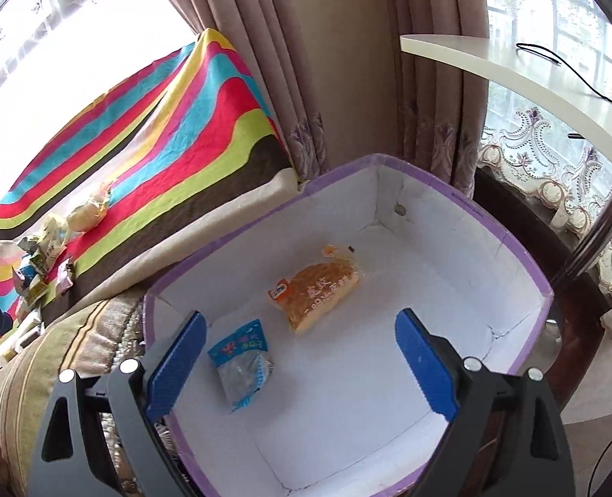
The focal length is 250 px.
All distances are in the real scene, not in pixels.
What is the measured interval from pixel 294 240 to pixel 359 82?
582 millimetres

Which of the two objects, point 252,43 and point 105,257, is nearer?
point 105,257

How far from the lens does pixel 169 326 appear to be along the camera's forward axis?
0.226m

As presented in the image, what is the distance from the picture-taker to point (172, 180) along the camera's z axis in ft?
0.928

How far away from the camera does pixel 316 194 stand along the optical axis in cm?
26.4

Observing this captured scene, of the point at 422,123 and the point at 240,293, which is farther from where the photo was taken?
the point at 422,123

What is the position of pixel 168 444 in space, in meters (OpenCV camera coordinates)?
(-0.100, 0.145, 0.124)

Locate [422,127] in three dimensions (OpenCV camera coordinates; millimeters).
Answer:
(351, -362, 643)

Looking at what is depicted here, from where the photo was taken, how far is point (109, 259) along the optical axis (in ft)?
0.740

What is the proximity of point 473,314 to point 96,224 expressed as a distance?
1.658ft

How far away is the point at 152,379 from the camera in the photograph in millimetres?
63

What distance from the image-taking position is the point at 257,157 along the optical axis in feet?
0.794

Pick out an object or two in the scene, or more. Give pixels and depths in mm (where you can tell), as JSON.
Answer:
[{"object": "blue-and-clear packet", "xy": [243, 365]}, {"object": "purple-rimmed box", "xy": [543, 299]}, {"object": "orange bread packet", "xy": [317, 291], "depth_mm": 258}]

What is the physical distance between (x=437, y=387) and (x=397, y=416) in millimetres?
184

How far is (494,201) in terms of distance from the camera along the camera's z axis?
83.2 centimetres

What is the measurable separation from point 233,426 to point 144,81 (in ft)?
2.520

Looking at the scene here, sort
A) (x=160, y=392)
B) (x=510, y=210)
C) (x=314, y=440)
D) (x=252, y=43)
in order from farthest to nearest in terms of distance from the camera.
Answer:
(x=510, y=210) → (x=252, y=43) → (x=314, y=440) → (x=160, y=392)

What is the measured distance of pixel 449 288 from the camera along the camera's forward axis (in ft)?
0.884
